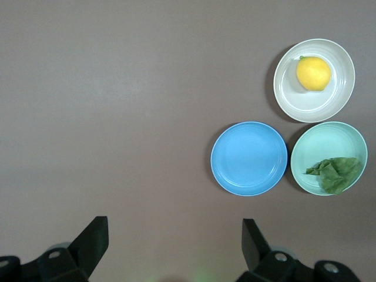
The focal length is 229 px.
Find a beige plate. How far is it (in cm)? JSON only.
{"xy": [305, 107], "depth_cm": 57.1}
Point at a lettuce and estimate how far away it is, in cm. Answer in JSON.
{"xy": [335, 172], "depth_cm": 58.7}
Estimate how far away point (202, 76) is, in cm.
56.7
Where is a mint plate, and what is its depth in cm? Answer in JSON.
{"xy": [319, 141], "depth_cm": 59.1}
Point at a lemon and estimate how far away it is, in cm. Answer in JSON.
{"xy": [312, 73], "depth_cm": 50.2}
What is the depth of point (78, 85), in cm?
57.2
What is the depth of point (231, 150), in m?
0.598
